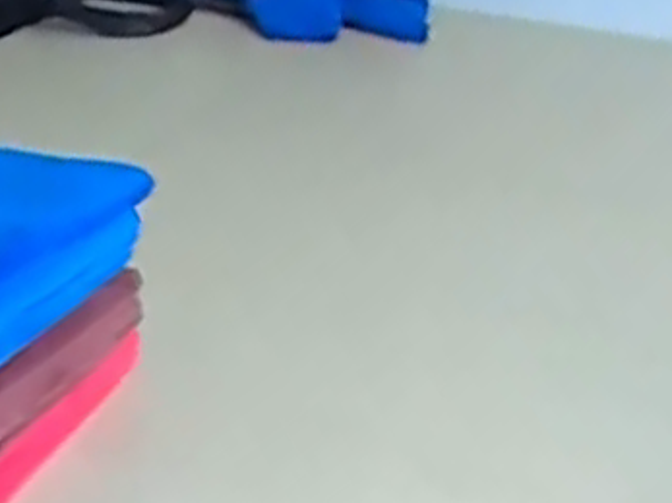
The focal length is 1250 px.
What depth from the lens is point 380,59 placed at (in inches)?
55.42

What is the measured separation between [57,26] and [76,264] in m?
0.89

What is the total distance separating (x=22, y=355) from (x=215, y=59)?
803mm

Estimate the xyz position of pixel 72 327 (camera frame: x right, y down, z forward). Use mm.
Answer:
(-137, 40, 643)

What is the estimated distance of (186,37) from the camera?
1404 millimetres

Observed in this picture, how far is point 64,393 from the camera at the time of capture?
0.67 m

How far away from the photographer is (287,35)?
54.98 inches

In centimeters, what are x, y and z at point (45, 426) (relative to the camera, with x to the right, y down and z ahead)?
(-15.8, 9.5, 66.6)

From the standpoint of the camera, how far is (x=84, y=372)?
683 mm

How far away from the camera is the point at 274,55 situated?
1.37 meters

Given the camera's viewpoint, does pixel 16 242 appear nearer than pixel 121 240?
Yes

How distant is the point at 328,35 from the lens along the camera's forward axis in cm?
140.8

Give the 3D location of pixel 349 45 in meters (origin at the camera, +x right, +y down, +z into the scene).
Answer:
(0.014, -0.230, 1.405)

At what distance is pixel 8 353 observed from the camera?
586 mm

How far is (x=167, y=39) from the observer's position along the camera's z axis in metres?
1.41

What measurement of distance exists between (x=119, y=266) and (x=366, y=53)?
2.561 feet

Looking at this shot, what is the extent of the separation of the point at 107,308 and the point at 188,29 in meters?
0.80

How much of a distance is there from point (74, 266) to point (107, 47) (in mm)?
798

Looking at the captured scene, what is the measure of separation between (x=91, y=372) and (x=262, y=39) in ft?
2.45
